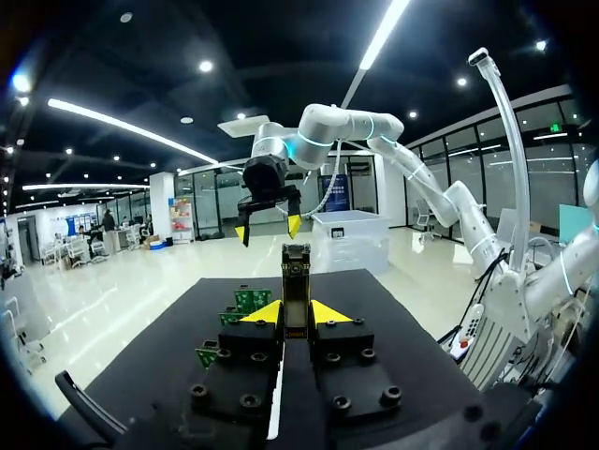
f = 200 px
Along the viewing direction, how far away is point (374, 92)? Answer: 8.0 ft
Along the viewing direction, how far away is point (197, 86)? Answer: 6.1 ft
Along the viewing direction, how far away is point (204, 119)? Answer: 9.4 ft
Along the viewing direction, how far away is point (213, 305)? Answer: 1.7 ft
